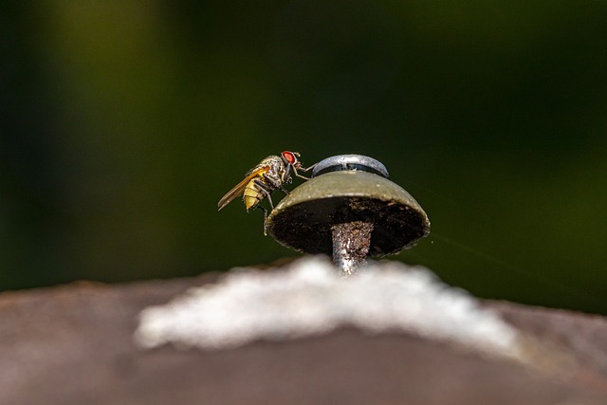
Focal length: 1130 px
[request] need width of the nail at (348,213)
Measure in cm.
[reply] 1.2 centimetres
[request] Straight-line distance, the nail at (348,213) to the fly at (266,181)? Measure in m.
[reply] 0.017 metres
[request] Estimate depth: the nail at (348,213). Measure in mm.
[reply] 85 millimetres
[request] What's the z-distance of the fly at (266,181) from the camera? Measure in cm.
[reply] 10.1 centimetres
